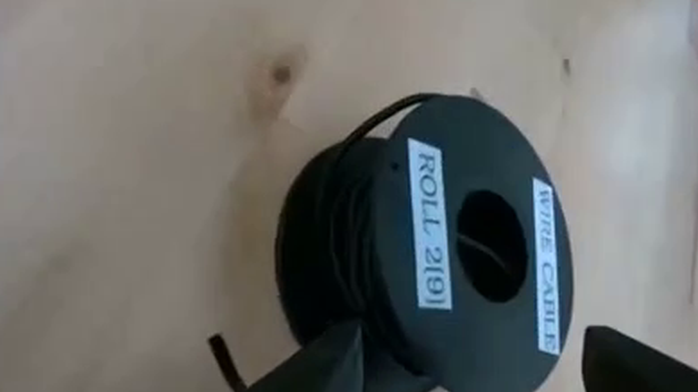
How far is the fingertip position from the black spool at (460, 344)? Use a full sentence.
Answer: Right now, the black spool is 0.004 m from the gripper tips.
